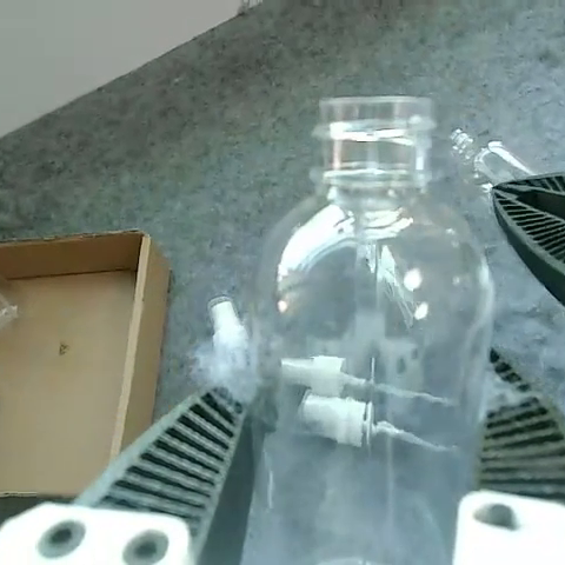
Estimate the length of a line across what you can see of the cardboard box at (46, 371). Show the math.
Actual span ≈ 15.5 cm
Opposite edges: (46, 240), (46, 494)
Span in the image = 494 - 240 = 254 px
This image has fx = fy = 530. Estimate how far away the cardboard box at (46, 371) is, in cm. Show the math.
Distance = focal length × actual span / span in the image = 530 × 15.5 / 254 = 32.3 cm
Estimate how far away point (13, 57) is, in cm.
41.6
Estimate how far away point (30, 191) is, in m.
0.424
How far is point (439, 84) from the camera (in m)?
0.416
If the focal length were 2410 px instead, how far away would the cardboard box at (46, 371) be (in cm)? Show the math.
Distance = focal length × actual span / span in the image = 2410 × 15.5 / 254 = 147.1 cm
